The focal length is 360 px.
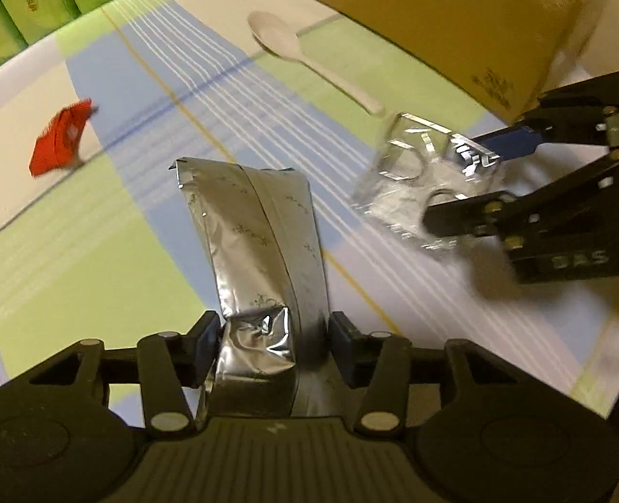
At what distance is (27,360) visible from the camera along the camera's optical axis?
16.9 cm

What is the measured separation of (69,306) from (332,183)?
7.17 inches

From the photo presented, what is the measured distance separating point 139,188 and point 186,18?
0.215 meters

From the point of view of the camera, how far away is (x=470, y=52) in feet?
0.719

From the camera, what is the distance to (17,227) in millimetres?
206

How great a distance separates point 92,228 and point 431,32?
0.952 ft

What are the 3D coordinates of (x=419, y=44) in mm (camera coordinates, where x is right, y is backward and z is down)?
(95, -254, -170)

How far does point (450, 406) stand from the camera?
6.5 cm

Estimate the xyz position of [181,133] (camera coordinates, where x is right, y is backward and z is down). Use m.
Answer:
(-0.091, -0.236, -0.085)

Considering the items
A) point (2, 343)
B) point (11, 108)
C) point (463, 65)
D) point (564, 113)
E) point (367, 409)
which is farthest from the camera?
point (11, 108)

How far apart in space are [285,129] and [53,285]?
0.190m

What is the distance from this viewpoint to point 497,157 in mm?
181

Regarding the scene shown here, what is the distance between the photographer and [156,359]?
0.269ft

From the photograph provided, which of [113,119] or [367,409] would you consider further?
[113,119]

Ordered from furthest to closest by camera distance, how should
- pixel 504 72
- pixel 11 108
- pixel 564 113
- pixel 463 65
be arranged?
pixel 11 108, pixel 463 65, pixel 504 72, pixel 564 113

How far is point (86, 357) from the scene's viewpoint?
0.256ft

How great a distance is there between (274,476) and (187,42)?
0.344 meters

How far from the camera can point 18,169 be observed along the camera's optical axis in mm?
227

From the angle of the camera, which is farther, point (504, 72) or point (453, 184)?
point (504, 72)

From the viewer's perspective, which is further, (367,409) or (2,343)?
(2,343)

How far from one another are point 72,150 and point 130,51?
13.5 centimetres

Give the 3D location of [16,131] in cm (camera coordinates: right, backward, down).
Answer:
(-27.8, -24.4, -11.2)

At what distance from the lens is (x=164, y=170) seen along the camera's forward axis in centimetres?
22.4
